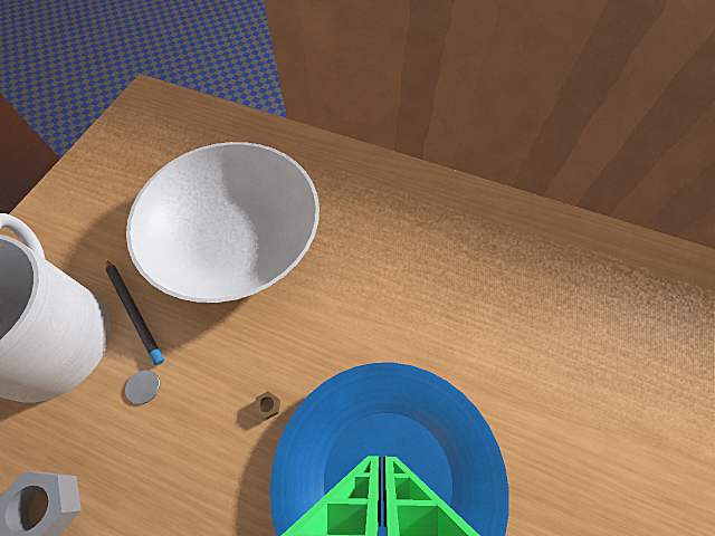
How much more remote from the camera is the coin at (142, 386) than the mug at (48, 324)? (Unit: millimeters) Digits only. 44
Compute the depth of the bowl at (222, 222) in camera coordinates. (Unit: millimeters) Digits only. 371
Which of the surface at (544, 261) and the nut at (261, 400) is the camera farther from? surface at (544, 261)
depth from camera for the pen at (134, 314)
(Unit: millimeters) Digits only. 329
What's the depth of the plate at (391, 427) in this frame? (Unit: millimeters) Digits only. 295
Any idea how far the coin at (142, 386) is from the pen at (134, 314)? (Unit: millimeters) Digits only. 57
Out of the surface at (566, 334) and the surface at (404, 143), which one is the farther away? surface at (404, 143)
